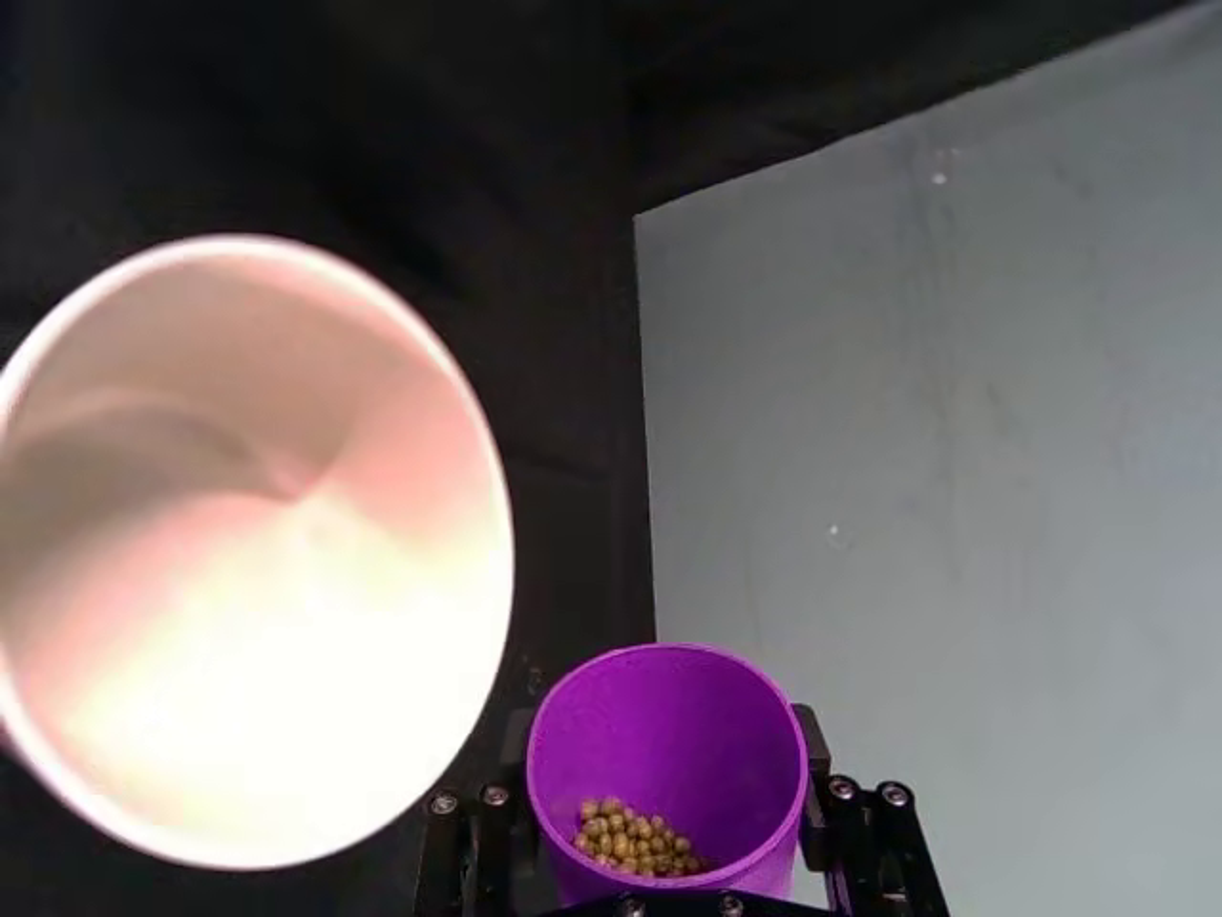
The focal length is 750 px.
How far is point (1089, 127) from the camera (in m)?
0.659
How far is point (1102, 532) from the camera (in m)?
0.599
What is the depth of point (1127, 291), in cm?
62.1
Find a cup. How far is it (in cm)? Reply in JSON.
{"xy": [256, 530], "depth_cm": 22.3}
